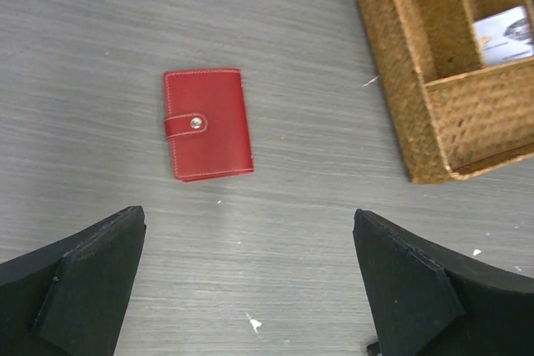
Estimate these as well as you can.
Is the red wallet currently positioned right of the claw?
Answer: No.
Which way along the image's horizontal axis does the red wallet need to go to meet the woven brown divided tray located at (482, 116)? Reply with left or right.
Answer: Right.
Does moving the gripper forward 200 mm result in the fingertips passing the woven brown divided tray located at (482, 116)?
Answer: No.
